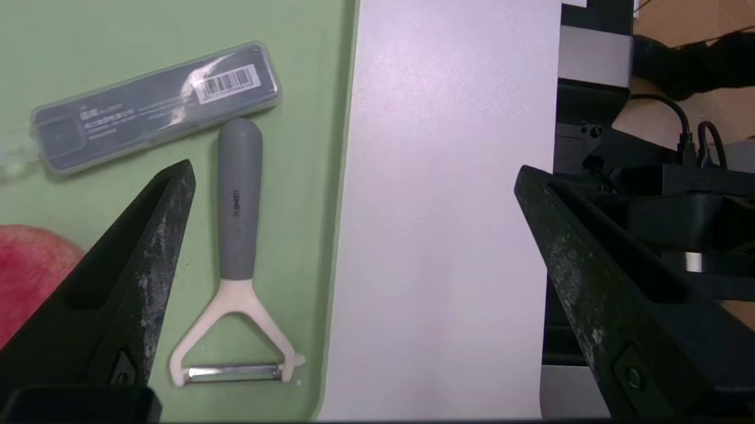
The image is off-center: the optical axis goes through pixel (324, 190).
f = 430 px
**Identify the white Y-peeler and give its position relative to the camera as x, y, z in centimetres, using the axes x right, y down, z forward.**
(-4.3, -2.7, 22.4)

